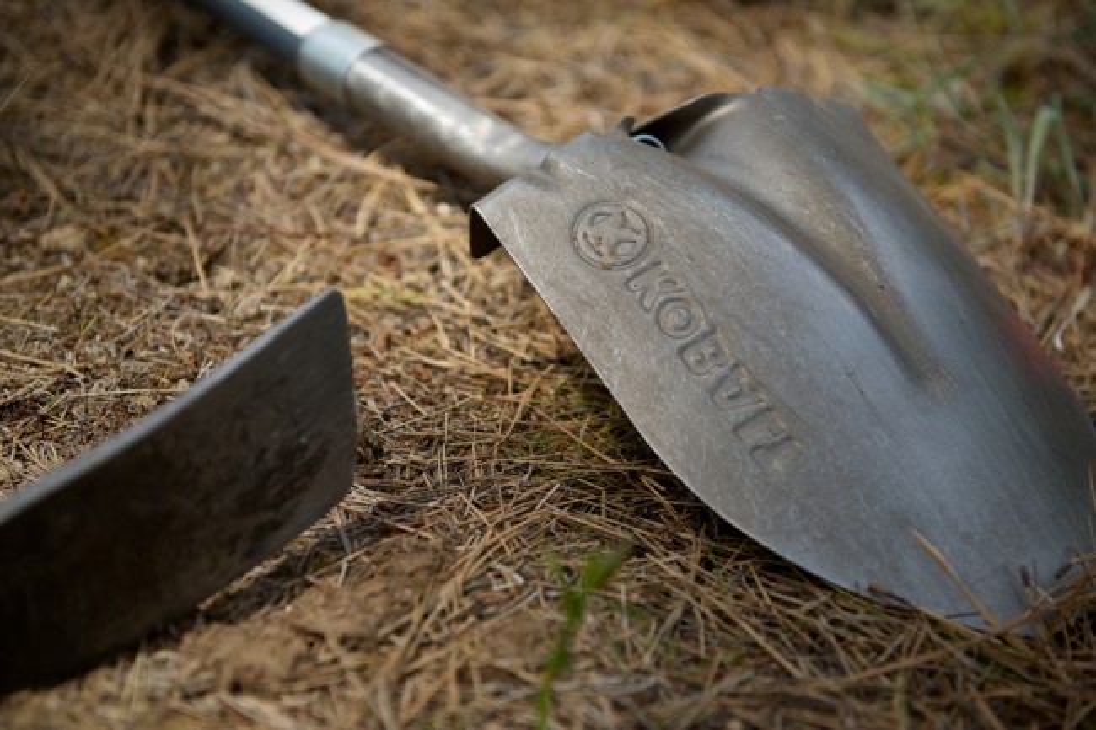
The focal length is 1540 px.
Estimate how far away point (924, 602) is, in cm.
53.4
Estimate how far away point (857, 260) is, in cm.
61.0
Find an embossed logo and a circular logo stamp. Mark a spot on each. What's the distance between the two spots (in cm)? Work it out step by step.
Embossed logo: at (687, 331), depth ≈ 57.8 cm
Circular logo stamp: at (611, 235), depth ≈ 60.1 cm
Offset across the image ≈ 4.7 cm
Depth offset = 60.1 − 57.8 = 2.3 cm
Total distance = √(offset across the image² + depth offset²) = √(4.7² + 2.3²) = 5.2 cm
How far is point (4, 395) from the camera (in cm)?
59.9
